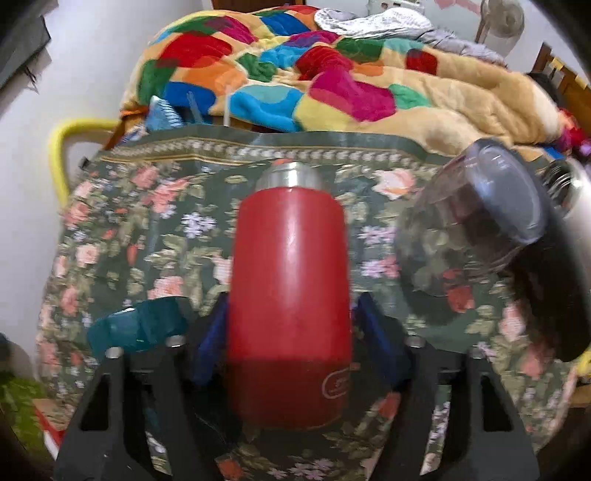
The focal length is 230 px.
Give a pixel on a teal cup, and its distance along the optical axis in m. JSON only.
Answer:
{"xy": [137, 328], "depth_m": 0.077}

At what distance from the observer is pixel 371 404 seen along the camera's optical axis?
109mm

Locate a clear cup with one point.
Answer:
(469, 222)

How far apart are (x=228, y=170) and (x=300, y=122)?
7.24 inches

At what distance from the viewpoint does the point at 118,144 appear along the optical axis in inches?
16.34

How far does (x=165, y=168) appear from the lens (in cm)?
32.1

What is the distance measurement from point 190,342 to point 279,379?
37 millimetres

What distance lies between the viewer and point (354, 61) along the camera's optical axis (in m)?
0.39

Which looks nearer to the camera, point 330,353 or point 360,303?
point 330,353

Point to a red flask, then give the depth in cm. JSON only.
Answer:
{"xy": [290, 296], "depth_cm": 8.6}

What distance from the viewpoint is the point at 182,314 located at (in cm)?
10.4

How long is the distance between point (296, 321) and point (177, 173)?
32.4cm

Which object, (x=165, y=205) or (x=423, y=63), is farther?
(x=423, y=63)

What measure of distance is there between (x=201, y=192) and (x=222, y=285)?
83mm

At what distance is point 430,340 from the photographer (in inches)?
4.67

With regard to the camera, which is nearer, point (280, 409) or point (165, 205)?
point (280, 409)

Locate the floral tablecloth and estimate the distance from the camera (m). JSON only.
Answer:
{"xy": [155, 229], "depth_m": 0.170}

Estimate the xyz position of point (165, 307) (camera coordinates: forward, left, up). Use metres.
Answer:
(0.095, 0.064, -0.034)

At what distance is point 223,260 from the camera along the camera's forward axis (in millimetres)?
154

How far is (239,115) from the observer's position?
0.32 metres

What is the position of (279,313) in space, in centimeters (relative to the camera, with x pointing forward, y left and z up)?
(8.4, 0.6, -2.9)
